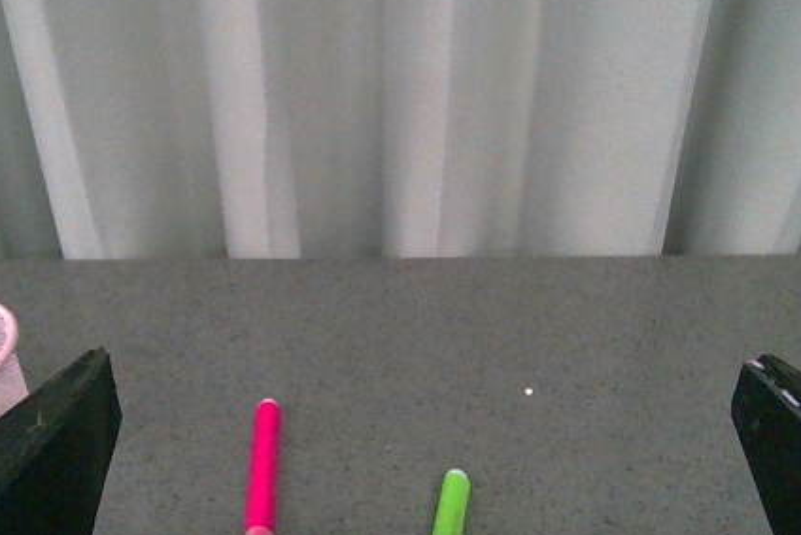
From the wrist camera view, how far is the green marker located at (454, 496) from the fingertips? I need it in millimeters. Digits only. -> 347
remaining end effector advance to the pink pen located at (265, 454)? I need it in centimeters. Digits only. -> 23.3
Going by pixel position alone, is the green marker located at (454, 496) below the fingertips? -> yes
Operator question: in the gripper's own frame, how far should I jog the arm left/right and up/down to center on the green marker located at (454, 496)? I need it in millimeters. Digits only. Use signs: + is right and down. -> 48, 277
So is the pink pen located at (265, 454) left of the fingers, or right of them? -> left
